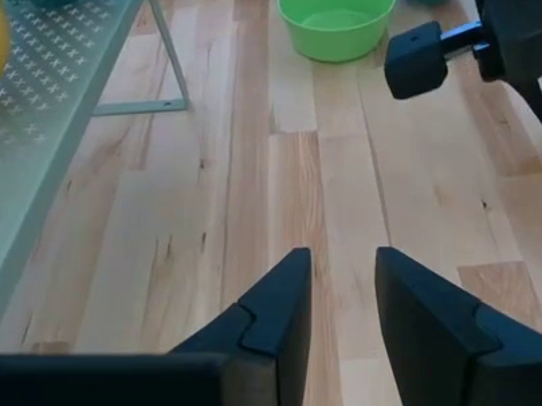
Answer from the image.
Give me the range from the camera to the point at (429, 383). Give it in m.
Somewhere near 0.07 m.
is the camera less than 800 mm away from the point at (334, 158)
yes
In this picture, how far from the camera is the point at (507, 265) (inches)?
I'd say 11 in.
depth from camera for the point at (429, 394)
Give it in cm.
About 7 cm from the camera.
